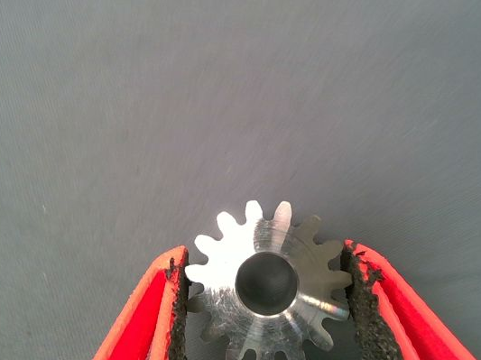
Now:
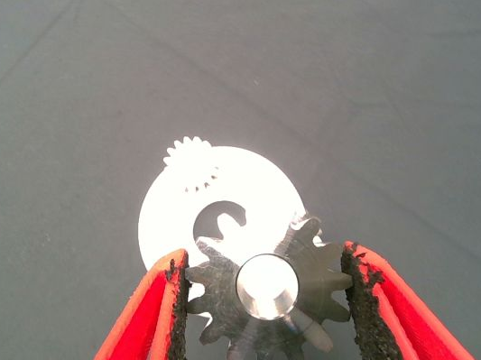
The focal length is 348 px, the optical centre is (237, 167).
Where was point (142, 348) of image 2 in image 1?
on the gripper
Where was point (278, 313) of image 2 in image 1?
moved
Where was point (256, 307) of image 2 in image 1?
moved
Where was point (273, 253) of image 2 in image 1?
moved
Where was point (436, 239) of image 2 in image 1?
out of view
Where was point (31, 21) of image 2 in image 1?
out of view
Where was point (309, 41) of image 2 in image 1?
[285, 147]
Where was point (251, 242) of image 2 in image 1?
moved
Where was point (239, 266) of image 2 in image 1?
moved
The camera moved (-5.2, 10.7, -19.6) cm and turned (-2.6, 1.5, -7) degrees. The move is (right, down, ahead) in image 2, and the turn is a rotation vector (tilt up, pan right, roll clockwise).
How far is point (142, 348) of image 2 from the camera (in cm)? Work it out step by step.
Match in image 1: it moves with the camera, so can't triangulate
Depth by eye ≈ 7.0 cm
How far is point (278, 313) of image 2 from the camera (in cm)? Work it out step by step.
Match in image 1: it moved, so can't triangulate
Depth by eye ≈ 8.2 cm
